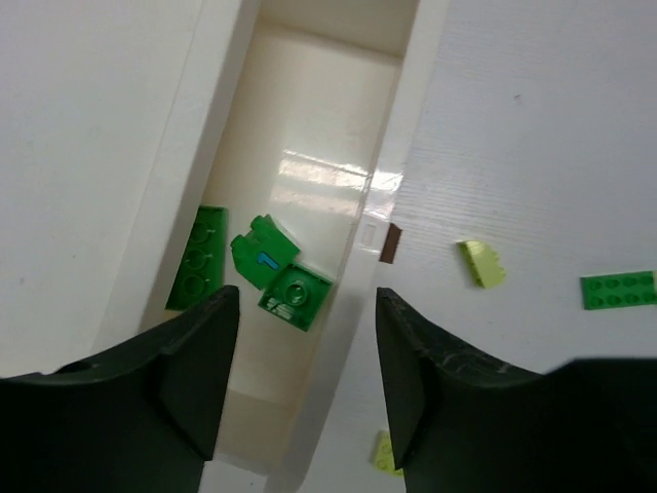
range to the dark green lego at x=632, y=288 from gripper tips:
0.380 metres
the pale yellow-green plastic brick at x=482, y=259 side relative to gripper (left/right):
right
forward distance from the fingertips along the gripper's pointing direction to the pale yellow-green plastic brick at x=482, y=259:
0.146 metres
